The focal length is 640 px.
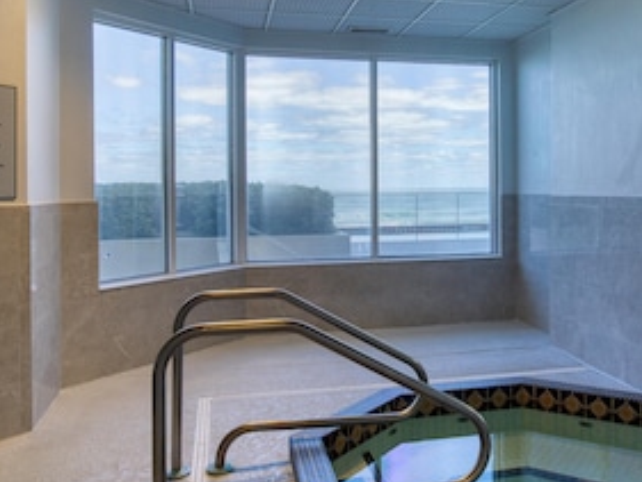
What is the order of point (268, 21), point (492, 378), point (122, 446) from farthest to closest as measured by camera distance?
point (268, 21), point (492, 378), point (122, 446)

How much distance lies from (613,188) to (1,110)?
3.72m

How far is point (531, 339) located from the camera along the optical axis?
5232 mm

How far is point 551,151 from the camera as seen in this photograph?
506 centimetres

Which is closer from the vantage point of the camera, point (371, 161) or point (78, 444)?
point (78, 444)

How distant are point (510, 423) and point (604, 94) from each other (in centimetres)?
229

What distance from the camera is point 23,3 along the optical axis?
11.3 ft

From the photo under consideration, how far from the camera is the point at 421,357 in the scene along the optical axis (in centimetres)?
480

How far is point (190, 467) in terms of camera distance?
3.08 metres

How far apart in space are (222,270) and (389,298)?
151cm

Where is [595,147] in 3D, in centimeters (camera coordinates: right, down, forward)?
(198, -68, 440)

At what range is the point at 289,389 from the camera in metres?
4.14

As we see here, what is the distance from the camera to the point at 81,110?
4.33m

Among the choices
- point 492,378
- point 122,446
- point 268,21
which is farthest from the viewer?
point 268,21

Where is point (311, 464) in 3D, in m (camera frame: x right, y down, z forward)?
(-0.02, 0.98, 2.95)

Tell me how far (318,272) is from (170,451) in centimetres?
267

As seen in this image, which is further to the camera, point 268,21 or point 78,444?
point 268,21

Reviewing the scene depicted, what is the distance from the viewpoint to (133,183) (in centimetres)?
483

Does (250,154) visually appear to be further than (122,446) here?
Yes

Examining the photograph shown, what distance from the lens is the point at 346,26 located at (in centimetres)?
529

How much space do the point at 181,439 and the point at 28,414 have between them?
37.8 inches

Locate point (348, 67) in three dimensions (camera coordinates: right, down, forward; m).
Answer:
(0.27, -1.61, 5.78)

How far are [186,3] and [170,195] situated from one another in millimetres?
1449
